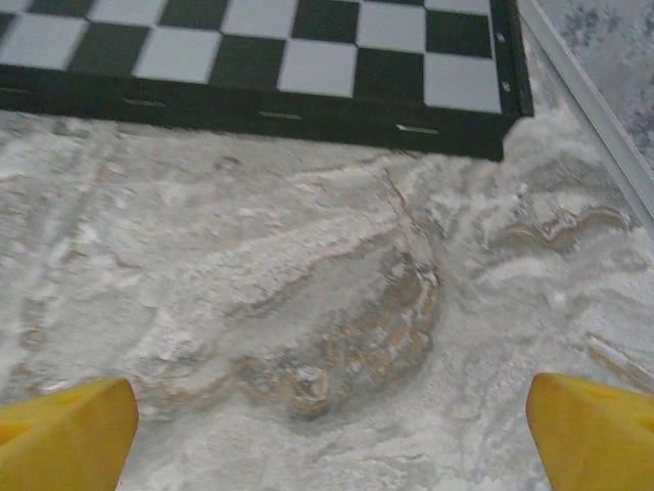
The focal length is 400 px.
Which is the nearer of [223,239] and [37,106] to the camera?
[223,239]

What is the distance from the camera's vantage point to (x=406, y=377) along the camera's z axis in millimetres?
193

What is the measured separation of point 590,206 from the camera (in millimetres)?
237

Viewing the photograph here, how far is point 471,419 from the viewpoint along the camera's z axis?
186mm

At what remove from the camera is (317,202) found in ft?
0.763

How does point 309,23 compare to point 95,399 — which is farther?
point 309,23

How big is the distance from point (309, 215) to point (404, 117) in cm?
7.6

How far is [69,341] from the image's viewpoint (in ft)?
0.641

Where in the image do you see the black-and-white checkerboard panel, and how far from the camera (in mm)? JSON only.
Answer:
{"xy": [257, 41], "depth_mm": 229}

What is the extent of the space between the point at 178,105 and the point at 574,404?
0.235m

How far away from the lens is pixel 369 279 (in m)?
0.214

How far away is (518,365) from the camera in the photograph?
0.197 m

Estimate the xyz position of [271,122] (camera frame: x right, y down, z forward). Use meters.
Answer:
(-0.034, -0.073, 0.237)

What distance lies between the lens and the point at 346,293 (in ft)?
0.690

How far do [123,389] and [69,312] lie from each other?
0.141 m

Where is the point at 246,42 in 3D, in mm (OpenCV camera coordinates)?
(-47, -117, 228)

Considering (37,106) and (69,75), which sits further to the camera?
(37,106)

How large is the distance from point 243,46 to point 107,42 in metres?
0.077
